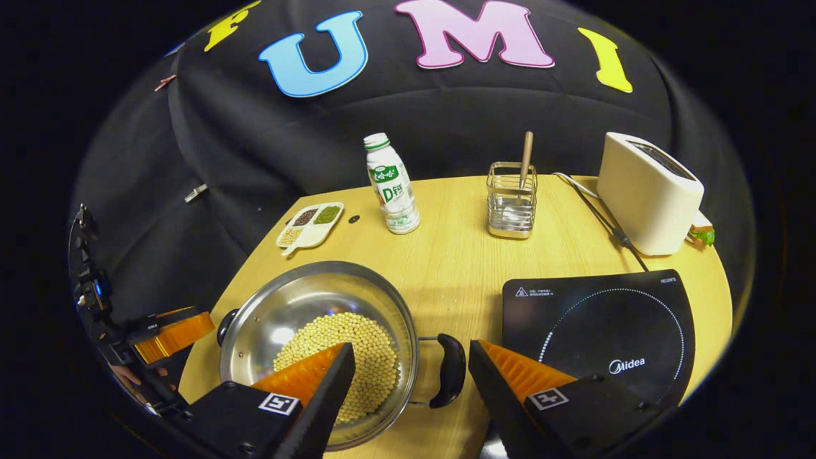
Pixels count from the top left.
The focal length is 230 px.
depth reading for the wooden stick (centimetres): 32.9
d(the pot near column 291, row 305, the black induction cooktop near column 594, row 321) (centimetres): 39.0
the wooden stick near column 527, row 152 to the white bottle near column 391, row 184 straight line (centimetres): 24.7
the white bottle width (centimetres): 6.2
